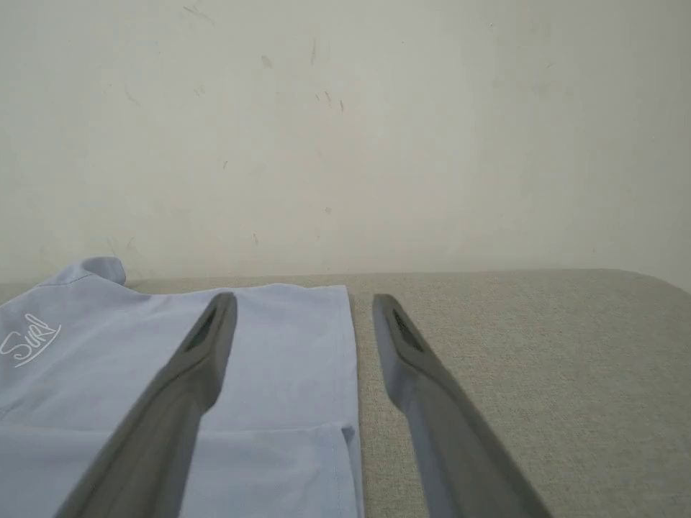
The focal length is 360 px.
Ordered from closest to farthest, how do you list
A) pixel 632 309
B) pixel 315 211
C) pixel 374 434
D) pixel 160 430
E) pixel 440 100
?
pixel 160 430, pixel 374 434, pixel 632 309, pixel 440 100, pixel 315 211

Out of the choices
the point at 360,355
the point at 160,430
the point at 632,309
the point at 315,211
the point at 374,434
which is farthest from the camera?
the point at 315,211

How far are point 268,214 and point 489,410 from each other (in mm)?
418

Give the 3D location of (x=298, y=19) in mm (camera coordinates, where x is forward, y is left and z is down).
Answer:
(423, 57, -294)

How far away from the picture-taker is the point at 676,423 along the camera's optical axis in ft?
0.868

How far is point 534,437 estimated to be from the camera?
9.85 inches

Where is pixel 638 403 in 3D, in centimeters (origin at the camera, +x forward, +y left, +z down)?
(28.0, -21.9, 10.9)

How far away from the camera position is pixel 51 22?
405 millimetres

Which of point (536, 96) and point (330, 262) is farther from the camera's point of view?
point (330, 262)

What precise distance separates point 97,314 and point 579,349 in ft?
1.617

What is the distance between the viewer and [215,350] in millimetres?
80

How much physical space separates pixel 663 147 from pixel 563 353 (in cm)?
40.2

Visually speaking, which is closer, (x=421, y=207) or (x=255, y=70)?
(x=255, y=70)

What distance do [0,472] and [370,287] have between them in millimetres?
363

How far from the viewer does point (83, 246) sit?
0.593 m

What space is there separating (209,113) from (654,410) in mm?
562

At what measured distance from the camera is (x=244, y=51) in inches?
17.24

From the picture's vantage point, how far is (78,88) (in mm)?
451

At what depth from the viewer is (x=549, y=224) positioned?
58.9cm

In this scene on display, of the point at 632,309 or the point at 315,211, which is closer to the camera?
the point at 632,309

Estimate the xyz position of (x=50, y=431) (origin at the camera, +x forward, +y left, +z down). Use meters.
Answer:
(0.238, 0.222, 0.131)

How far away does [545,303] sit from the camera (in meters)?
0.400

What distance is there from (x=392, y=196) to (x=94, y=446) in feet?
1.545
